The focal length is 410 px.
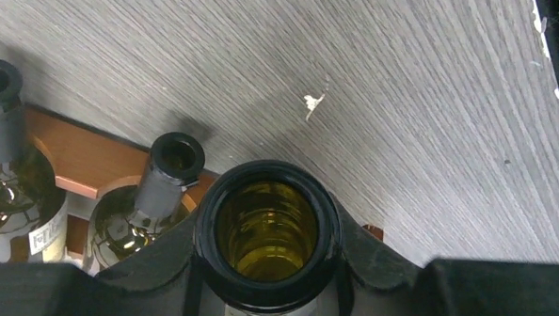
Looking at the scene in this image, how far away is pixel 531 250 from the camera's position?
297 mm

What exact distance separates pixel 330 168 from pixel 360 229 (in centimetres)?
15.6

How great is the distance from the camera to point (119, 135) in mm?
271

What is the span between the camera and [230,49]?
18.2 cm

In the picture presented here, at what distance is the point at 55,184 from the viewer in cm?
27.4

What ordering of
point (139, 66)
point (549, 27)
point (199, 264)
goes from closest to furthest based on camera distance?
point (199, 264), point (549, 27), point (139, 66)

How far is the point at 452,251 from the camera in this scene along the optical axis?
1.073 feet

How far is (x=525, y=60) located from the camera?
0.154 m

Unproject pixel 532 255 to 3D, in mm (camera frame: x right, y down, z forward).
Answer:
(188, 72, 304)

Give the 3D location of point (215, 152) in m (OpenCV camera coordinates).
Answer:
(-0.041, -0.004, 0.266)

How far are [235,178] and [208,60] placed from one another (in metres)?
0.102

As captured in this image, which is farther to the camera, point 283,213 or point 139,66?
point 139,66

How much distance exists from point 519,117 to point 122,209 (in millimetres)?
235

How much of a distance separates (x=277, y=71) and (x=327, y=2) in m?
0.047

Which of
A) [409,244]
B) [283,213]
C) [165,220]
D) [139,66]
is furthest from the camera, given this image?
[409,244]

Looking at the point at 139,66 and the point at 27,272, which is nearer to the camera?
the point at 27,272

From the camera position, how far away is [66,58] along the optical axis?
211 millimetres

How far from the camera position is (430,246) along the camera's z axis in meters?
0.327

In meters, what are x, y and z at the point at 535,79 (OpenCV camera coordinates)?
(0.102, -0.031, 0.161)

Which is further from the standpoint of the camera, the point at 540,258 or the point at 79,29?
the point at 540,258

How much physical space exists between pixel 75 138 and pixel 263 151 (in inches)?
4.76

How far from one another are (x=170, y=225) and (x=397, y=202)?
15.2cm

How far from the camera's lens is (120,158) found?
26.4cm
